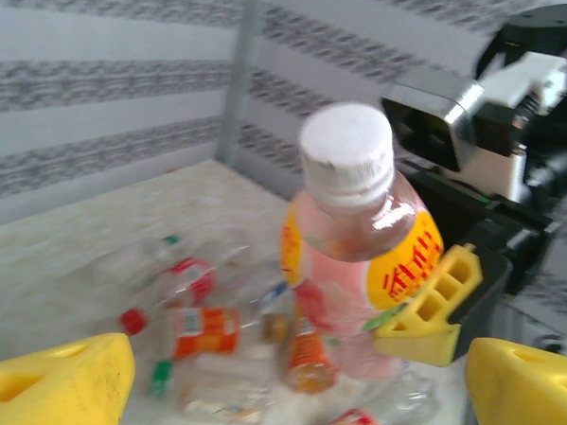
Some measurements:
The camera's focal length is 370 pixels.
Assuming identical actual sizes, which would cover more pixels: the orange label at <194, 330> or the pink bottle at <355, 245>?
The pink bottle
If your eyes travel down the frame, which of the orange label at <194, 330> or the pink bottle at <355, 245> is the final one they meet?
The orange label
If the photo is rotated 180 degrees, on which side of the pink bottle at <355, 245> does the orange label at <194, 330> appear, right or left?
Right
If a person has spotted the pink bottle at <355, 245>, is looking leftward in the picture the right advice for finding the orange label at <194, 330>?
Yes
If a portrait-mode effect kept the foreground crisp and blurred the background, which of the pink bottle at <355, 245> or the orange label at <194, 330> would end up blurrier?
The orange label
